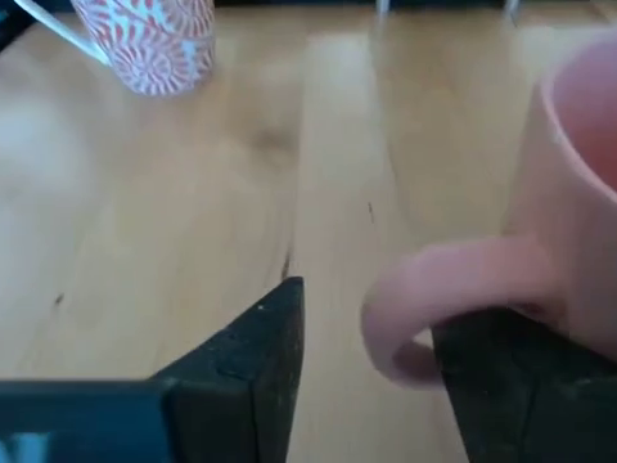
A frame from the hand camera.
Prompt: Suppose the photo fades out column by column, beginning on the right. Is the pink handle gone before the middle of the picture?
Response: Yes

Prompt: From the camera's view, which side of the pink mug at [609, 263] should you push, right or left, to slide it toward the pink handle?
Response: Right

